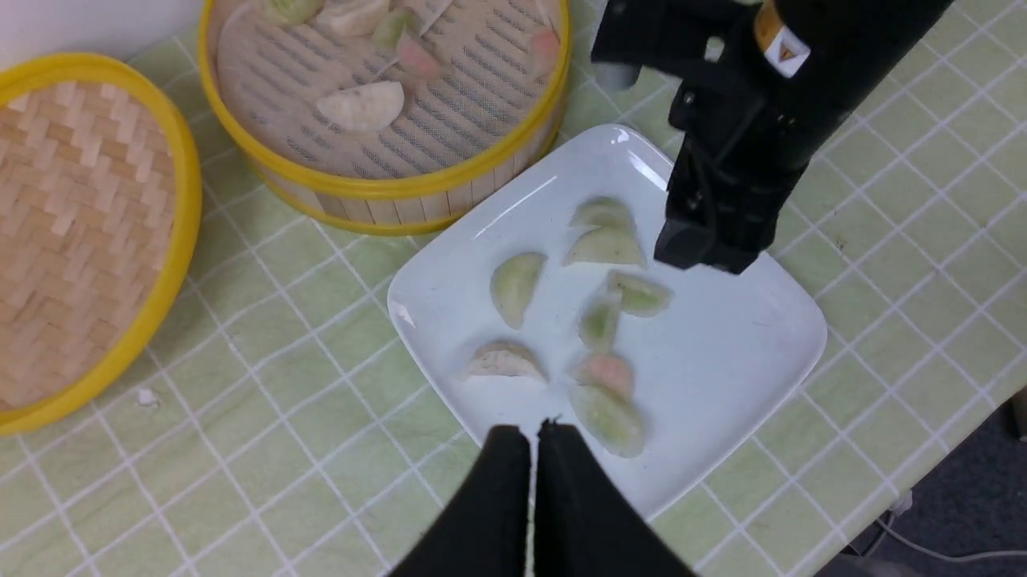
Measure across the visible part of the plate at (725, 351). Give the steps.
Physical size ≈ 23.6 cm
Edge pixels: (484, 201), (725, 457)
Size in the image = √((725 - 484)² + (457 - 201)²) = 352 px
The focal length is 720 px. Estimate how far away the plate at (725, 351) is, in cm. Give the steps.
Depth = focal length · physical size / size in the image = 720 · 23.6 / 352 = 48.3 cm
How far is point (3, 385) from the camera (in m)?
0.45
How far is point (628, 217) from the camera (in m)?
0.52
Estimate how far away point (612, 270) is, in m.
0.51
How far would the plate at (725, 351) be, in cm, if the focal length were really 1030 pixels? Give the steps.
Depth = focal length · physical size / size in the image = 1030 · 23.6 / 352 = 69.1 cm
